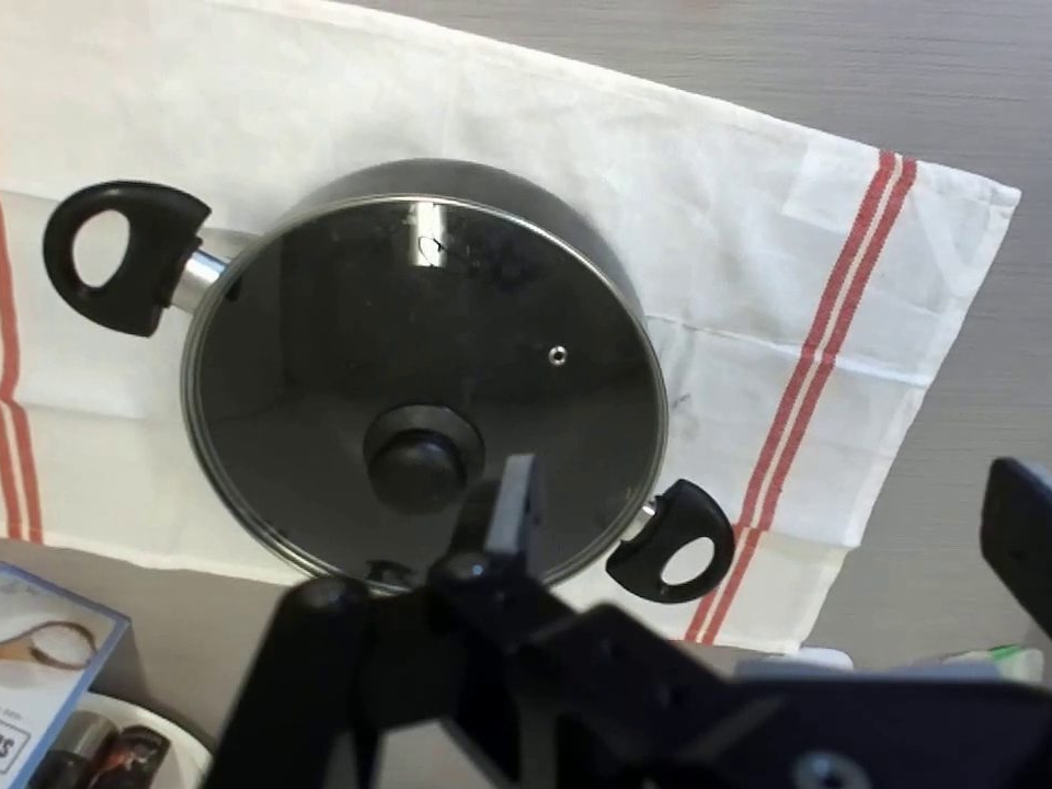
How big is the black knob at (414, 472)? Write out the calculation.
Physical size ≈ 4.4 cm
Endpoints: (376, 492), (458, 451)
Size in the image = √((458 - 376)² + (492 - 451)²) = 92 px
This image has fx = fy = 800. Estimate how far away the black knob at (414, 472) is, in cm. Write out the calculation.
Distance from the camera = focal length · physical size / size in the image = 800 · 4.4 / 92 = 38.3 cm
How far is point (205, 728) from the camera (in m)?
0.69
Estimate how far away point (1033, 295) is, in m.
0.51
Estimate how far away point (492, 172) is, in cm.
41.8
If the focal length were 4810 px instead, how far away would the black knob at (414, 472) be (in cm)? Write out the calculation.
Distance from the camera = focal length · physical size / size in the image = 4810 · 4.4 / 92 = 230.0 cm
